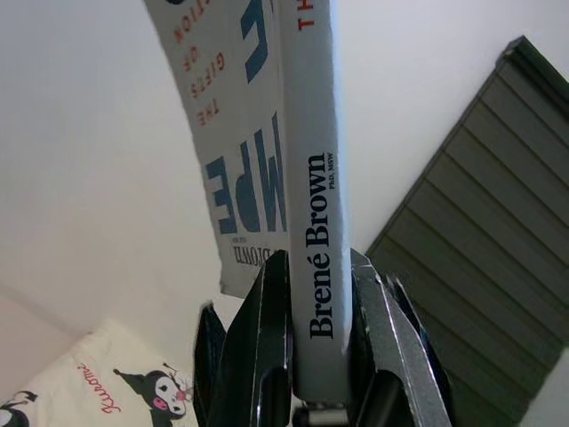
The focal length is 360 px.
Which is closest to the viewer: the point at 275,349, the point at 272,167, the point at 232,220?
the point at 275,349

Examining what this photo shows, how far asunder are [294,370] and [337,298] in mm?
17

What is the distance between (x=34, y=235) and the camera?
0.796m

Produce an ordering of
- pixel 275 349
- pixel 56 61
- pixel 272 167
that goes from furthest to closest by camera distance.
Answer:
pixel 56 61, pixel 272 167, pixel 275 349

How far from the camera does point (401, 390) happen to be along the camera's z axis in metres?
0.061

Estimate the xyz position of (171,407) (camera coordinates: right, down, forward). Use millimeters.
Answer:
(-254, 428, 793)

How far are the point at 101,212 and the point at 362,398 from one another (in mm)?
854

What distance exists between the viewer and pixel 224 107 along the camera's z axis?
15.2 centimetres

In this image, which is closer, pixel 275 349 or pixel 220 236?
pixel 275 349

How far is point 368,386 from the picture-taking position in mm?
64

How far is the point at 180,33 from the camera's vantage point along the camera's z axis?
0.170 metres

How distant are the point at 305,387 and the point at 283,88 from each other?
0.189 feet

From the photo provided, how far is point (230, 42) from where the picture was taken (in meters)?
0.128

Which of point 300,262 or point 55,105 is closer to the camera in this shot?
point 300,262

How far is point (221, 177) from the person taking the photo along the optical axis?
0.588ft

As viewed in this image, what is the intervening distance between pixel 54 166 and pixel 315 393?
2.938 feet

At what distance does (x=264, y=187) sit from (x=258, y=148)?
0.014 meters

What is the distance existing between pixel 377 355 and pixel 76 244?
89.0 cm

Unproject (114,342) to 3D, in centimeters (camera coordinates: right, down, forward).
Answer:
(-39.1, 29.5, 81.9)

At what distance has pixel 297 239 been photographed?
0.069m

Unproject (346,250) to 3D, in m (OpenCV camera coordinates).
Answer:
(0.011, 0.007, 0.068)

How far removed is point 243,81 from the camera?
0.127 meters

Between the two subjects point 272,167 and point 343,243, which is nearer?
point 343,243
